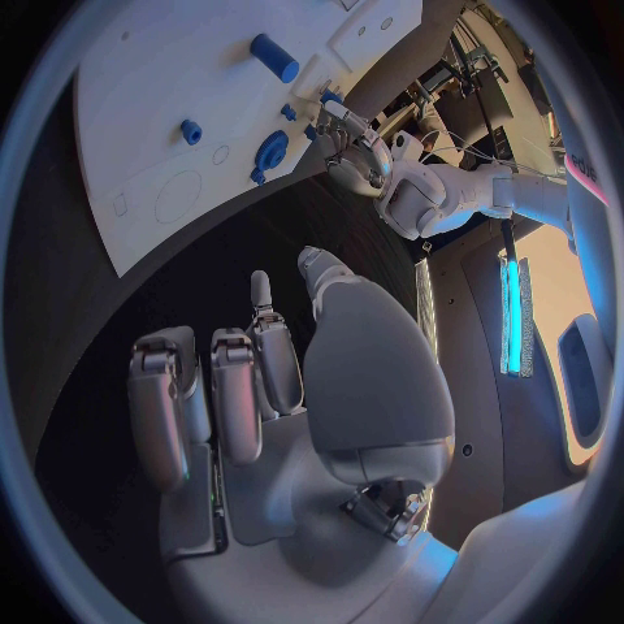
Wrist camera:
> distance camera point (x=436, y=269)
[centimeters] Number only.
206.3
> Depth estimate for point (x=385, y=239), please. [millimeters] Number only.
1868
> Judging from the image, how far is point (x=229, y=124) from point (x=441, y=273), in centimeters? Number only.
265.1
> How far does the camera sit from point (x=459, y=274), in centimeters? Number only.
169.0
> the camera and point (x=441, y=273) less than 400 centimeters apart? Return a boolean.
true
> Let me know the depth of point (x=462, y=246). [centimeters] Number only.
183.8
